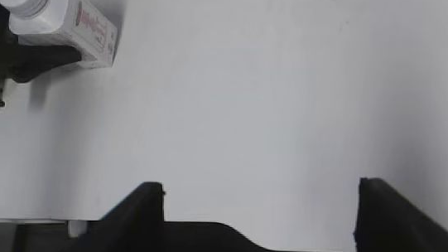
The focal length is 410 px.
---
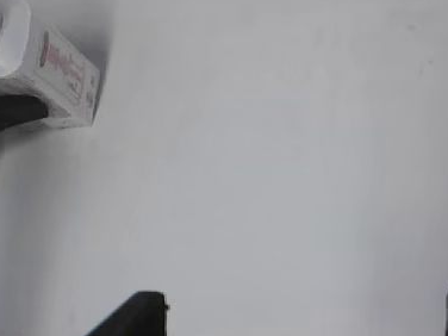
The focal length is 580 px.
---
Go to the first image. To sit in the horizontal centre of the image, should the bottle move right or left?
right
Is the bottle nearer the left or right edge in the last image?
left
